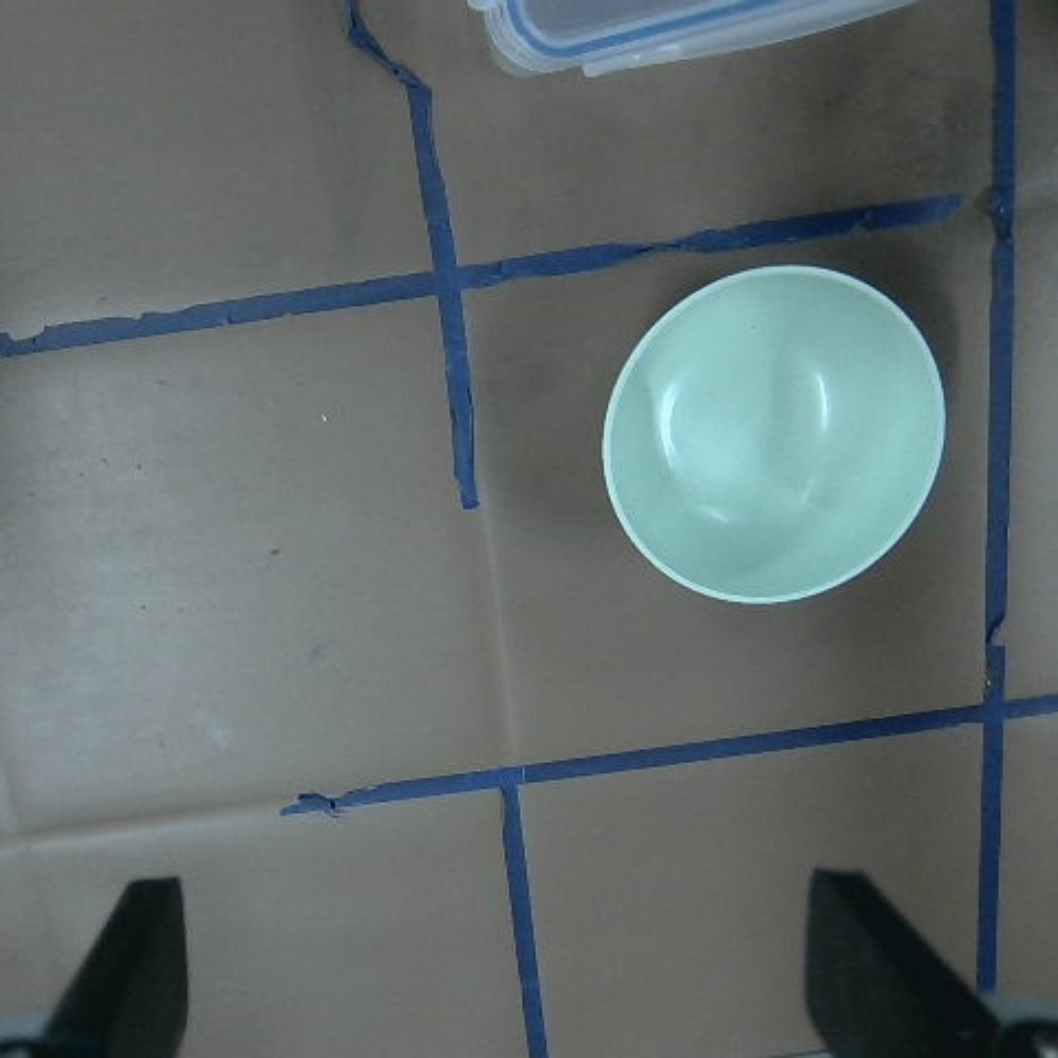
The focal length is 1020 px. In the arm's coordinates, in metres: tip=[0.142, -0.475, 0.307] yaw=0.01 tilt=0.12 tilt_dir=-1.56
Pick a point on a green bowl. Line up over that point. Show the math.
Green bowl: at (774, 441)
Where the gripper would land: (442, 514)
Gap right in the picture ~ 0.147 m
Gap up in the picture ~ 0.031 m
Picture right, in the arm's axes = (cos(yaw), sin(yaw)) = (cos(0.01), sin(0.01)) = (1.000, 0.010)
Picture up, in the arm's axes = (-sin(yaw), cos(yaw)) = (-0.010, 1.000)
Move = gap right * picture right + gap up * picture up = 0.147 * (1.000, 0.010) + 0.031 * (-0.010, 1.000) = (0.147, 0.032) m
Goal = tip + move = (0.142, -0.475) + (0.147, 0.032) = (0.289, -0.443) m
Length of the move = sqrt(0.147**2 + 0.032**2) = 0.150 m
Already lined up (within 0.02 m)? 0.150 >= 0.02, so no
